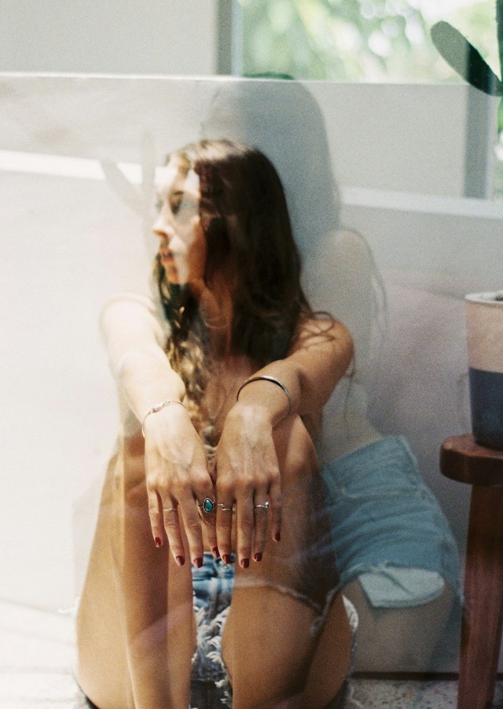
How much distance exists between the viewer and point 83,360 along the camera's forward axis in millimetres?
1297

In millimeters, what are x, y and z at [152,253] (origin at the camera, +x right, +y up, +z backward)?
(-118, 120, -1270)

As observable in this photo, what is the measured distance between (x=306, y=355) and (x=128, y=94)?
0.38 m

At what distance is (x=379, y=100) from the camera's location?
1293 mm

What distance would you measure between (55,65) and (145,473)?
19.3 inches

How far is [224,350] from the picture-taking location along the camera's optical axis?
1.30m

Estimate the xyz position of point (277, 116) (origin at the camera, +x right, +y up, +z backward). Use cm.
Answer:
(3, 29, -128)

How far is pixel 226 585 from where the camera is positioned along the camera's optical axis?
1.33m

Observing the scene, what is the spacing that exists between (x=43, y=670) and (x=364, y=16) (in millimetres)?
910

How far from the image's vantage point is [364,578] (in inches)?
56.0

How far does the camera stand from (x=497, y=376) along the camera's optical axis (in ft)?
4.45

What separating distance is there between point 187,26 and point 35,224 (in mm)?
293

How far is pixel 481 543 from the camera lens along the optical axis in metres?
1.42

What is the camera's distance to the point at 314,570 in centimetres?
136

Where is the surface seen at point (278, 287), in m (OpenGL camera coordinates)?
(0.03, 0.08, -1.30)

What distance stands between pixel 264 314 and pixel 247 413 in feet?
0.40

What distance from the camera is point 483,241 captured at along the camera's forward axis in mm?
1345

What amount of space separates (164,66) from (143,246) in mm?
212
